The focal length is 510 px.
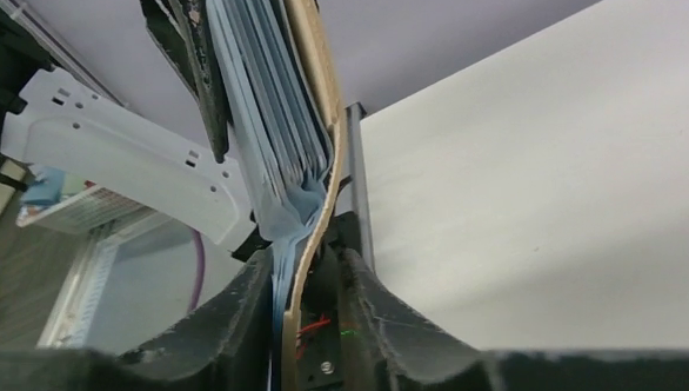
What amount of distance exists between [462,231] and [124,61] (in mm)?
500

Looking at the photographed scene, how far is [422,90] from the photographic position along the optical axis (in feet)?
2.209

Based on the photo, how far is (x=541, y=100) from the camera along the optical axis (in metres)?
0.549

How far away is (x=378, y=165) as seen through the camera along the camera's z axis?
0.623 m

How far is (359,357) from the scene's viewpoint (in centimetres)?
9.3

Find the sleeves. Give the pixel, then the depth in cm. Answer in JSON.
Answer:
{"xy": [267, 117], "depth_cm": 11.5}

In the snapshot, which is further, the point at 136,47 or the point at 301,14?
the point at 136,47

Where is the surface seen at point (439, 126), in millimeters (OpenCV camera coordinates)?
(111, -81, 611)

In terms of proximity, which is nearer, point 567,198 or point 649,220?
point 649,220

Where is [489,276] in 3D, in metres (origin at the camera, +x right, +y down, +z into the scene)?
(0.125, 0.070, 0.449)

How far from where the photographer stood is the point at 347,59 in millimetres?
692

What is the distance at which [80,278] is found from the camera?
2.761ft

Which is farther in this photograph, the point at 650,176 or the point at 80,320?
the point at 80,320

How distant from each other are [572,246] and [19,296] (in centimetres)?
322.6

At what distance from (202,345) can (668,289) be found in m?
0.385

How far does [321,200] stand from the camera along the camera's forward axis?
115 millimetres

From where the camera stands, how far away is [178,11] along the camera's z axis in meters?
0.147

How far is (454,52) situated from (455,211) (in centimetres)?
27.1
